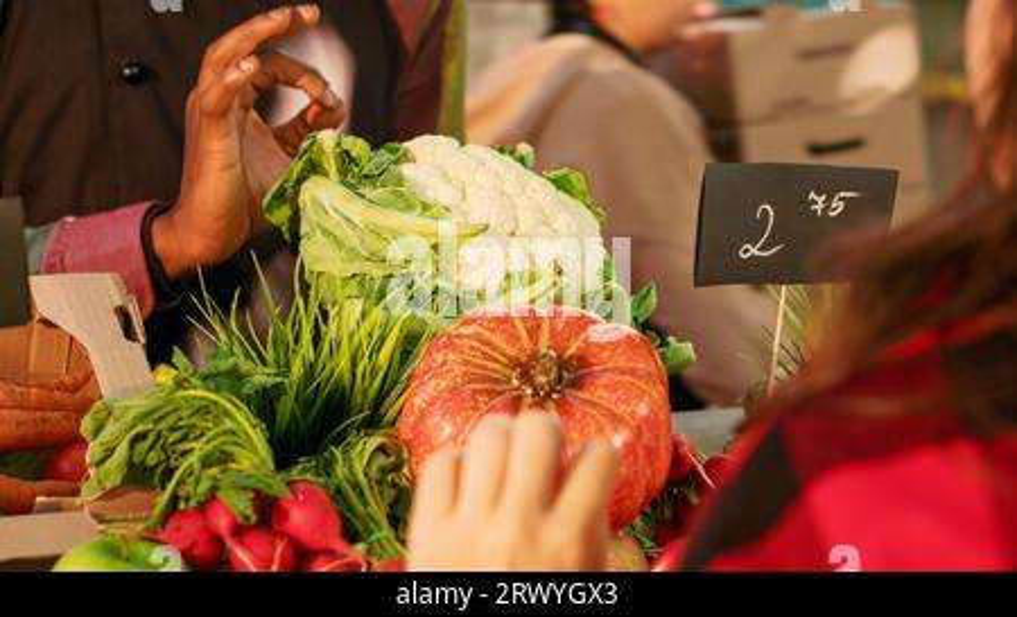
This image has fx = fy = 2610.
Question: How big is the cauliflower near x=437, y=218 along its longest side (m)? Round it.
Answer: ~0.3 m.

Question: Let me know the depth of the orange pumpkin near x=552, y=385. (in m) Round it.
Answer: ~1.8 m.

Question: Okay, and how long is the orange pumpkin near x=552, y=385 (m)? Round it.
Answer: ~0.2 m.

